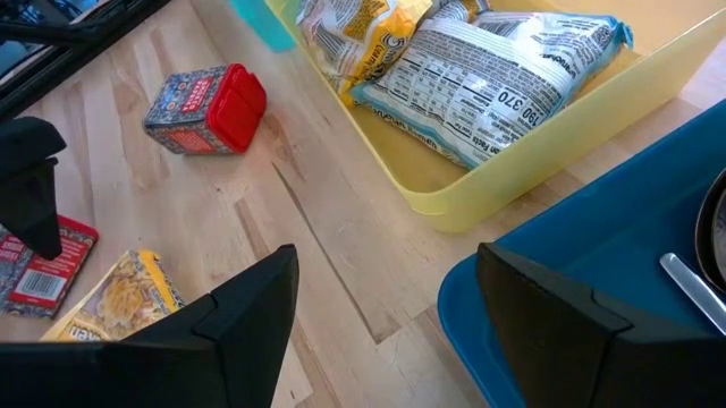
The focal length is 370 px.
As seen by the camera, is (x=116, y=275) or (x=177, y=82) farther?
(x=177, y=82)

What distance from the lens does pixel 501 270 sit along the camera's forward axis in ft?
0.323

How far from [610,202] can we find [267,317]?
145 millimetres

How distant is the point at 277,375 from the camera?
0.088 metres

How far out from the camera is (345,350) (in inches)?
8.20

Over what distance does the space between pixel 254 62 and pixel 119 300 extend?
0.253 m

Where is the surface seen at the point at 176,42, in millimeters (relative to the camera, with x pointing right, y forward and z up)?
(-231, 459, 200)

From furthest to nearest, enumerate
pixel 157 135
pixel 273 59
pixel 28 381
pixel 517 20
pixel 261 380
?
pixel 273 59
pixel 157 135
pixel 517 20
pixel 261 380
pixel 28 381

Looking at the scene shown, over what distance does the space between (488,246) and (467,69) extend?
0.127m

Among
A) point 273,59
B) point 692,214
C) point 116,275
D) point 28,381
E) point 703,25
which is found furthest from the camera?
point 273,59

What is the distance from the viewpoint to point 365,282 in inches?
8.78

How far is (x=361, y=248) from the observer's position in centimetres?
23.5

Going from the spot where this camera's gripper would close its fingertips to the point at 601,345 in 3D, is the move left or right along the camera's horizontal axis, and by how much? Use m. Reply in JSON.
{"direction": "right", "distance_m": 0.032}

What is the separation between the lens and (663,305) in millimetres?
165

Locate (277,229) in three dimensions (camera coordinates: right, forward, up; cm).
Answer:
(-6.0, 26.5, -2.0)

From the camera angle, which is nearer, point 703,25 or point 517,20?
point 703,25

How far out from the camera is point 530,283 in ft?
0.278

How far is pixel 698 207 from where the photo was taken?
0.177 m

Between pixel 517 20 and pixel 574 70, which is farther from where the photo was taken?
pixel 517 20

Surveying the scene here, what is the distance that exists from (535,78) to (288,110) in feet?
0.666

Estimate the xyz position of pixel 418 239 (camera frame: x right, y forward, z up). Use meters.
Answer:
(0.035, 0.224, -0.023)

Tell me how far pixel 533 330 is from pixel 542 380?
0.011m

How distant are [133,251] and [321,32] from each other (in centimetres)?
20.1

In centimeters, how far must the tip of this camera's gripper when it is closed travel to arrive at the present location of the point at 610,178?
9.0

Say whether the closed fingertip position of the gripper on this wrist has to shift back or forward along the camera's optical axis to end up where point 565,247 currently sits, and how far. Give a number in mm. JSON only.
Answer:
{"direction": "forward", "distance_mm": 59}

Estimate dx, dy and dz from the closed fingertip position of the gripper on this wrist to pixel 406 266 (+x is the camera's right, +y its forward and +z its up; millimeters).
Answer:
(17, 109, -20)

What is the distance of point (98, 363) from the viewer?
0.035m
